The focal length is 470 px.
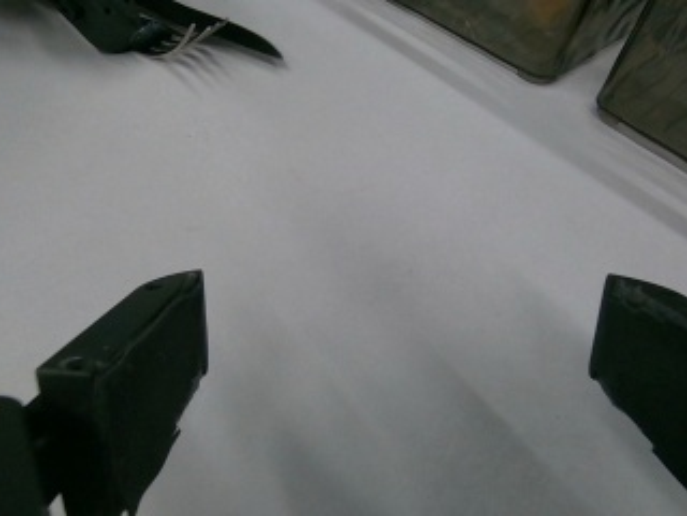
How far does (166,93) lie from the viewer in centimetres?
19.9

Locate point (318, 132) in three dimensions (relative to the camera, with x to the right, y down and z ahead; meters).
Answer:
(-0.010, -0.049, 0.183)

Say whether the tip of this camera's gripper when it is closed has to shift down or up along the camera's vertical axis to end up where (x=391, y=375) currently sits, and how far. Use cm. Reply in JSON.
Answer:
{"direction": "down", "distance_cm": 2.5}

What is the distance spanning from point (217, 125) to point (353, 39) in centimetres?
8.3

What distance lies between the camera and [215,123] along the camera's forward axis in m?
0.187

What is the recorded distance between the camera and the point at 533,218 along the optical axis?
158 mm

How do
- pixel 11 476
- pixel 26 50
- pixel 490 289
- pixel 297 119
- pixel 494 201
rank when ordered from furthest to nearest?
pixel 26 50 → pixel 297 119 → pixel 494 201 → pixel 490 289 → pixel 11 476

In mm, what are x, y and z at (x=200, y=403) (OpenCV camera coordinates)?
(-37, 38, 122)

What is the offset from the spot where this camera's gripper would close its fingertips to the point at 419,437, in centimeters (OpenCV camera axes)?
(0.8, 3.8, 0.4)

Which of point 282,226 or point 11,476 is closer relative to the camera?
point 11,476

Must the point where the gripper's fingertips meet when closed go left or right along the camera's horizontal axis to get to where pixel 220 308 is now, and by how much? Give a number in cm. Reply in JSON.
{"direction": "left", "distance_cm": 4.7}

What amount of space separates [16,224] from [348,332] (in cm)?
11.8

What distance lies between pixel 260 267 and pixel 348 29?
14.4 cm

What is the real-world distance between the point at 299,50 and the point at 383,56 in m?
0.039

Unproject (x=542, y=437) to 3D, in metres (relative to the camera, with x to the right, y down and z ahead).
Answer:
(0.050, 0.045, 0.116)

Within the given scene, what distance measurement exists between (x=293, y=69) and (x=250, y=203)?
0.264 ft

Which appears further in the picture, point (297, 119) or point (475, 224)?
point (297, 119)

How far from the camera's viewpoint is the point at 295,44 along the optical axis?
22.1 cm

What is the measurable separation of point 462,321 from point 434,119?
91 millimetres

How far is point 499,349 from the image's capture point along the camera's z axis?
130 mm

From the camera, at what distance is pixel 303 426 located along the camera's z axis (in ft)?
0.387

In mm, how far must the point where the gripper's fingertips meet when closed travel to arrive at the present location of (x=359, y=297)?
29

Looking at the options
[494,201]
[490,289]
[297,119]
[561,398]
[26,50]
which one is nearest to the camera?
[561,398]

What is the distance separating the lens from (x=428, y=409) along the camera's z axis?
0.120m

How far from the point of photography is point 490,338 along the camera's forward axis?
132mm

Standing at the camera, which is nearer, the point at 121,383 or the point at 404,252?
the point at 121,383

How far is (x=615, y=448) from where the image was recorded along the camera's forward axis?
0.114 meters
